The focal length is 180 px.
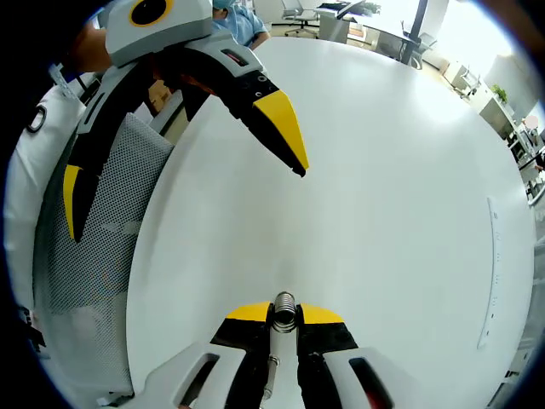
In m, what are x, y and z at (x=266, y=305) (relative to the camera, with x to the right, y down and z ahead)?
(-0.007, 0.050, 0.096)

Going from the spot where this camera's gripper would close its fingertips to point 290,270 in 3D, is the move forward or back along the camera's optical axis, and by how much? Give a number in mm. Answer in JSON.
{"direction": "forward", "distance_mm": 39}

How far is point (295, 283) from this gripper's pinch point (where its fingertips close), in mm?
37

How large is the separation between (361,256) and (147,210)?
25.9cm

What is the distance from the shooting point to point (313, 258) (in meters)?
0.167

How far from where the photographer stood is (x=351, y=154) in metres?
0.198

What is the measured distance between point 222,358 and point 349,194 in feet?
0.598

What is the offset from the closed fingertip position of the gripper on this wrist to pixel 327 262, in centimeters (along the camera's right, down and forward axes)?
(4.1, -2.0, 4.0)

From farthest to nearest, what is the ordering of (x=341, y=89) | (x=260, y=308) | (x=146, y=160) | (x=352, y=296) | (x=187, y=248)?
(x=341, y=89)
(x=146, y=160)
(x=187, y=248)
(x=352, y=296)
(x=260, y=308)

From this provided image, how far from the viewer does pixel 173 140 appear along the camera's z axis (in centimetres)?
108.9

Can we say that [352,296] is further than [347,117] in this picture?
No

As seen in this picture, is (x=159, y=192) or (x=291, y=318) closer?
(x=291, y=318)

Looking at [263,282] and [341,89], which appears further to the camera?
[341,89]

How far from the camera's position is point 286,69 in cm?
26.4

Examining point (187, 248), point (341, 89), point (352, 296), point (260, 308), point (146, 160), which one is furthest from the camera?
point (341, 89)

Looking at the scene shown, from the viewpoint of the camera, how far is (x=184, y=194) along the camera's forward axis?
193mm

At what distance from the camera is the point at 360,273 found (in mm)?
160

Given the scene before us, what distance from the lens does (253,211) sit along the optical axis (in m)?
0.183

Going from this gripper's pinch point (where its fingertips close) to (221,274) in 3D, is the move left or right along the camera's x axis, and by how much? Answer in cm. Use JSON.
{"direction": "left", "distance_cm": 6.1}

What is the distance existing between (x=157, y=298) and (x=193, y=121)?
0.255 meters

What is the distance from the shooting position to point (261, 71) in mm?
100

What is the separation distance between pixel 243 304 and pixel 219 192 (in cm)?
12.0

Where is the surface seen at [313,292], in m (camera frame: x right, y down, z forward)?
(0.032, 0.070, 0.158)

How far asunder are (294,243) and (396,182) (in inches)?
5.75

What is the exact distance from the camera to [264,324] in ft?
0.245

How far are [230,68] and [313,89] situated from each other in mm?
204

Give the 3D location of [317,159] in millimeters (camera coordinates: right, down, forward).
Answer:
(43, -67, 198)
